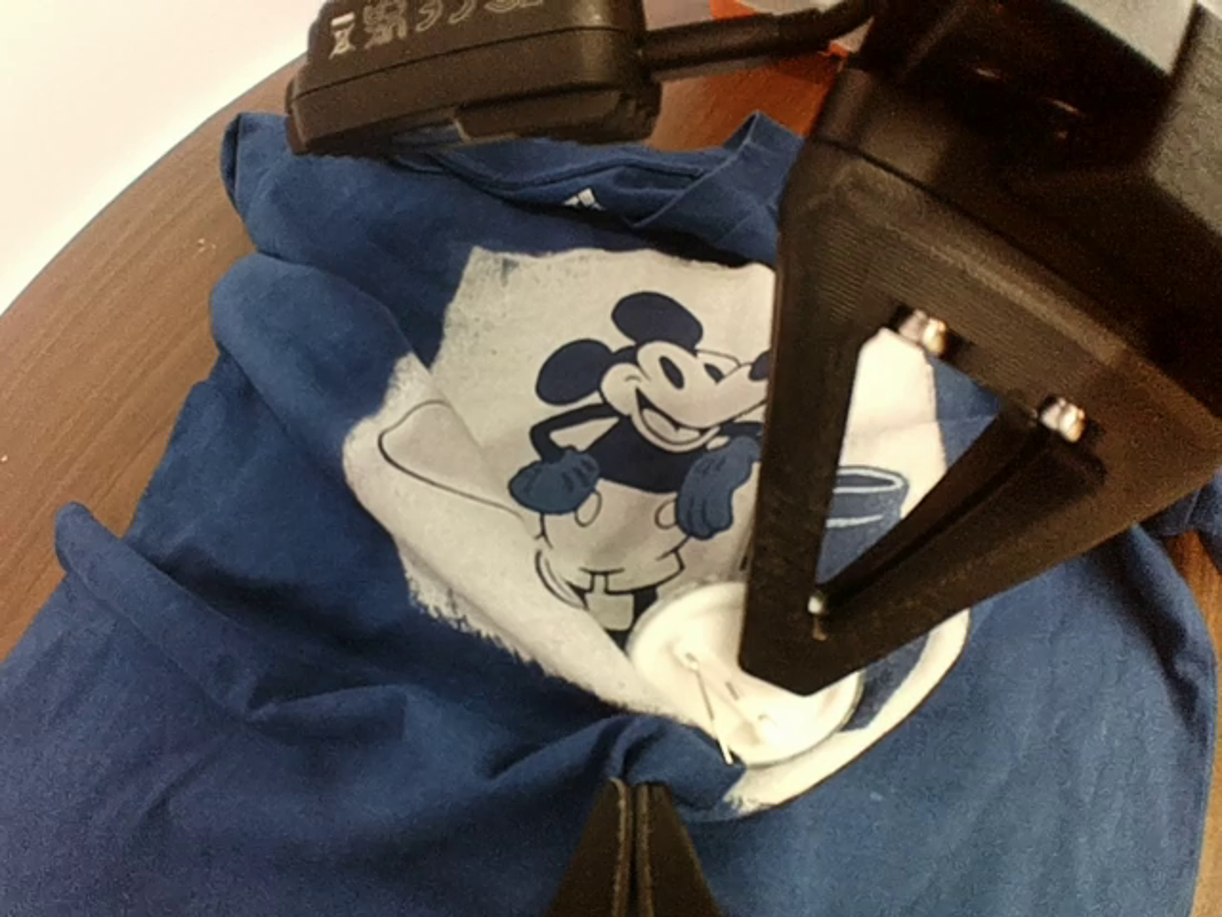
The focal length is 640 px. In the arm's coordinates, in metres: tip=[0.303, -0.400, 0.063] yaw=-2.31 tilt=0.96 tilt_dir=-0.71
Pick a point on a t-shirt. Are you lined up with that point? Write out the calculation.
T-shirt: at (340, 686)
Spot straight below the gripper: (643, 815)
Error right in the picture ≈ -0.073 m
Error up in the picture ≈ 0.025 m
Picture right, in the arm's axes = (cos(yaw), sin(yaw)) = (cos(-2.31), sin(-2.31)) = (-0.674, -0.739)
Picture up, in the arm's axes = (-sin(yaw), cos(yaw)) = (0.739, -0.674)
Move = error right · picture right + error up · picture up = -0.073 · (-0.674, -0.739) + 0.025 · (0.739, -0.674) = (0.068, 0.037) m
Goal = tip + move = (0.303, -0.400) + (0.068, 0.037) = (0.371, -0.363) m
Distance to move = √(0.068² + 0.037²) = 0.077 m
Lined up (within 0.02 m)? 0.077 ≥ 0.02, so no
